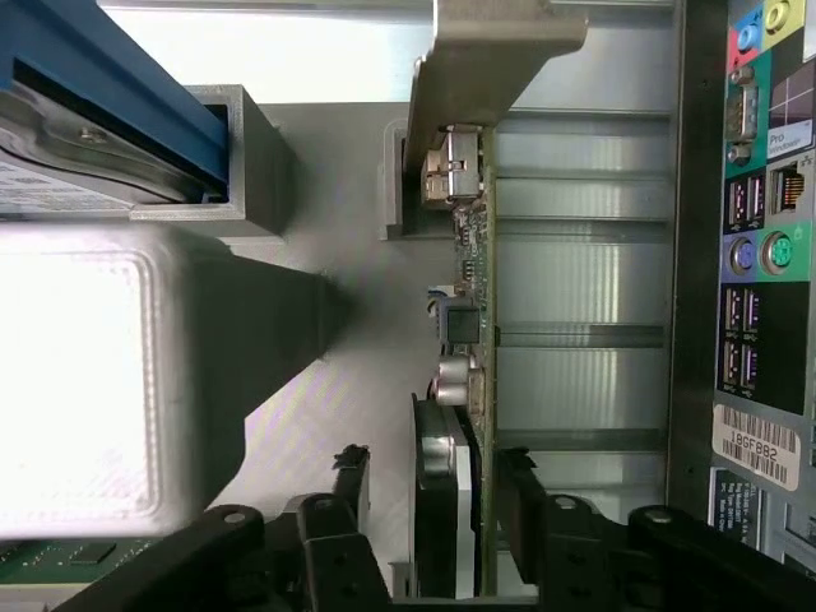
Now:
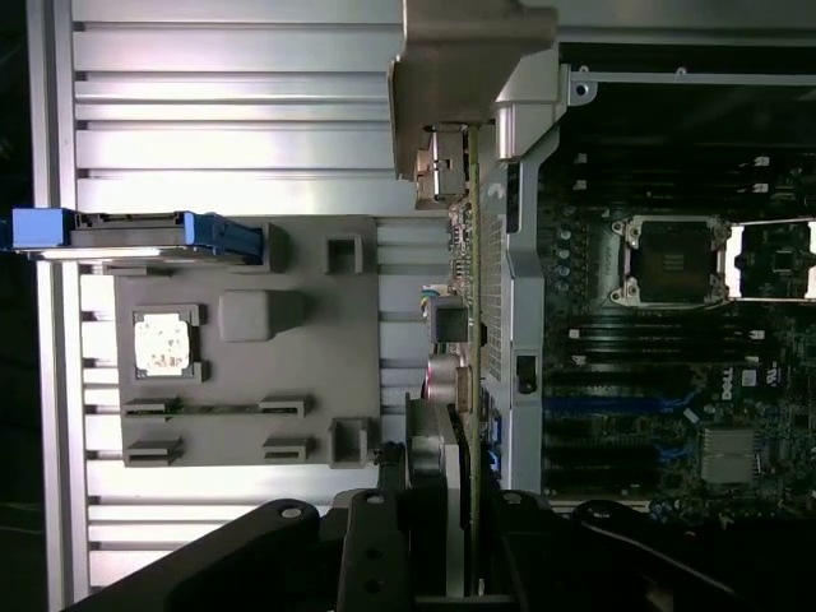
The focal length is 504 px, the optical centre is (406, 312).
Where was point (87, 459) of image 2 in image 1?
out of view
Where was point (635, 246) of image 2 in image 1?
out of view
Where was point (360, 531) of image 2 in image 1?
on the gripper
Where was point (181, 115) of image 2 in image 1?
out of view
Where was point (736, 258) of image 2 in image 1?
out of view
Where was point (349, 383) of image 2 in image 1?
hidden
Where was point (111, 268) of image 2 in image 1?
out of view
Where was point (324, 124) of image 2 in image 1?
out of view
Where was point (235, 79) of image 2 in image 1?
out of view
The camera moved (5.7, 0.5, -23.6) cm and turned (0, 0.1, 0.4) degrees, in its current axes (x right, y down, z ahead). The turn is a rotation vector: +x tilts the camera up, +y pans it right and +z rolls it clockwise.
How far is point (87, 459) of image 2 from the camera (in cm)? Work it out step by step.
Same point in image 1: out of view, so can't triangulate
Estimated depth ≈ 43.2 cm
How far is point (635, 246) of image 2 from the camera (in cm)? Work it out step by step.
Same point in image 1: out of view, so can't triangulate
Estimated depth ≈ 40.3 cm
